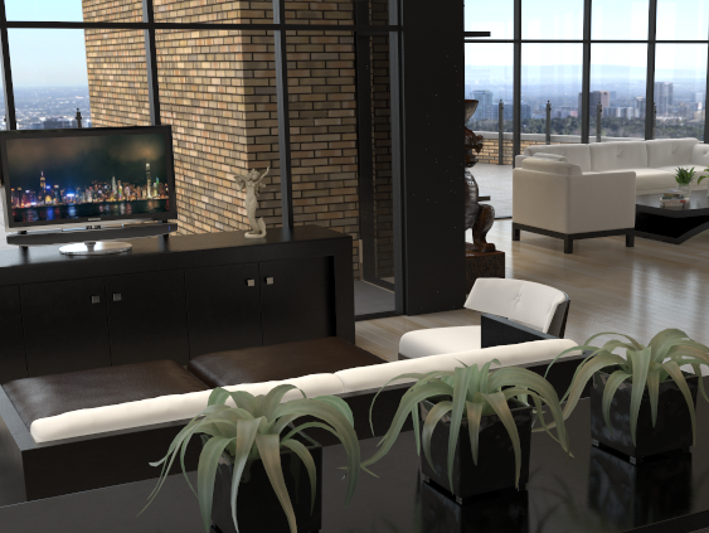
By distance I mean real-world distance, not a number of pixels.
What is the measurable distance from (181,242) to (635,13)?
845 cm

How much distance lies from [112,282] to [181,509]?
4.81m

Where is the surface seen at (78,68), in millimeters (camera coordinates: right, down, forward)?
(-1657, -1189, 6994)

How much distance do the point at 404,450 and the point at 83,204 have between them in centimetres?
486

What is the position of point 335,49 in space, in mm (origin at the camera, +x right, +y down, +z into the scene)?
(-120, -1460, 7658)

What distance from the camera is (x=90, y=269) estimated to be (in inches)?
252

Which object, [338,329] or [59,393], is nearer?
[59,393]

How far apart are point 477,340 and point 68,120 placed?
3.07 m

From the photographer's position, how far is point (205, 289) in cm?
679

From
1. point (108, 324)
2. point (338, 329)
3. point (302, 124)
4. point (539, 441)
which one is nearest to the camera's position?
point (539, 441)

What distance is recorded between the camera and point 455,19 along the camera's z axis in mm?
7890

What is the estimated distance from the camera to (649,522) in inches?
68.7

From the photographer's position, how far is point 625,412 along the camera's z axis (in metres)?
2.02

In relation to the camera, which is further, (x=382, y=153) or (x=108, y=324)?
(x=382, y=153)

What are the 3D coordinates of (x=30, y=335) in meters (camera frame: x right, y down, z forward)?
(-1.80, 0.39, 6.41)

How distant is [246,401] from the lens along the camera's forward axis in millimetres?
1807

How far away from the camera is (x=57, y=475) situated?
127 inches

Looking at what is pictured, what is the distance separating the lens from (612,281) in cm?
917

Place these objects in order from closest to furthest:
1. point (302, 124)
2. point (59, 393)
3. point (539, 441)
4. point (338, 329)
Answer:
point (539, 441), point (59, 393), point (338, 329), point (302, 124)

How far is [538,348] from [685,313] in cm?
435

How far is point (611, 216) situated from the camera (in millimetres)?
10693

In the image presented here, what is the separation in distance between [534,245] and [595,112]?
3049 millimetres

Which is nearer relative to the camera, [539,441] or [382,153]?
[539,441]
